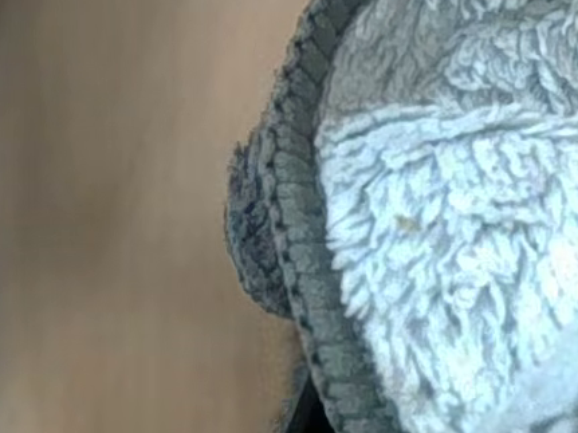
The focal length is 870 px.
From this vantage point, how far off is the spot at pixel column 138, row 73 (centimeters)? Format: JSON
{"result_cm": 20.5}

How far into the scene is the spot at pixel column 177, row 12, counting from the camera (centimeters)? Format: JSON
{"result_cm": 19.7}

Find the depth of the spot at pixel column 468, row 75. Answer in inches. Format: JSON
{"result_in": 4.3}

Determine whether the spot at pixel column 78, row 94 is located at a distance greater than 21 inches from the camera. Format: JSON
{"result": false}

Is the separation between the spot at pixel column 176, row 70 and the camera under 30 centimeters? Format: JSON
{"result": true}

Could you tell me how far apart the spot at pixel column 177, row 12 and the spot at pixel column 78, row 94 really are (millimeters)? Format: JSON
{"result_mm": 34}

